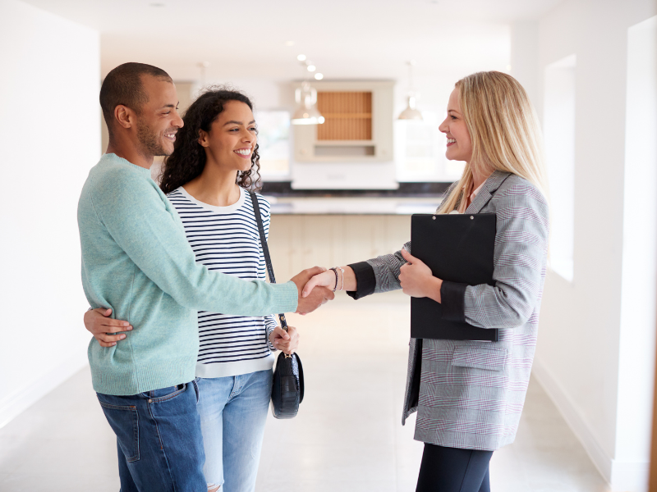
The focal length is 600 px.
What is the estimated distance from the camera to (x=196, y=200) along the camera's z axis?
1.69m

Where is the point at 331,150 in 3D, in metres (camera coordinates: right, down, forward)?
(0.04, -1.43, 8.98)

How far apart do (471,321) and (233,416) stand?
72 centimetres

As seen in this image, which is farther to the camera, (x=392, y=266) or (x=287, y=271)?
(x=287, y=271)

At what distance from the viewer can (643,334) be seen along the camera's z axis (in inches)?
107

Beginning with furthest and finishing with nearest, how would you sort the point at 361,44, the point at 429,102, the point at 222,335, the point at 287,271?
the point at 429,102, the point at 287,271, the point at 361,44, the point at 222,335

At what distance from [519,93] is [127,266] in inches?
38.9

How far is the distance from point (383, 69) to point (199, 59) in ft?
7.74

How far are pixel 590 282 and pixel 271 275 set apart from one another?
211cm

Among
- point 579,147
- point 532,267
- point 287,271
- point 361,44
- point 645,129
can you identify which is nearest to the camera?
point 532,267

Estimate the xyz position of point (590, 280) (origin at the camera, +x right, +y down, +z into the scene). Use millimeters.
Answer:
(1389, 180, 3172)

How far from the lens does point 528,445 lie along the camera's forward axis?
10.7 feet

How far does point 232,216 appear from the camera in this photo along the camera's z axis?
169 centimetres

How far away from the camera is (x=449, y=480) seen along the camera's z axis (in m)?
1.43

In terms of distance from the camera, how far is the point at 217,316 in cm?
163

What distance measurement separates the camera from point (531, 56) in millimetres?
4605

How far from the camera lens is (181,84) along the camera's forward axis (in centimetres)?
859

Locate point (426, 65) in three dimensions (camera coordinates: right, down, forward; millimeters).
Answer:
(1252, -2310, 7645)

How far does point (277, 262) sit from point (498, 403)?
19.1 feet

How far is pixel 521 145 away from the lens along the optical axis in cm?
144

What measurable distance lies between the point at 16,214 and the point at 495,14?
3.58m

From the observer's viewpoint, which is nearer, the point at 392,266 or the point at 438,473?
the point at 438,473

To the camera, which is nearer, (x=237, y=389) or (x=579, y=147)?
(x=237, y=389)
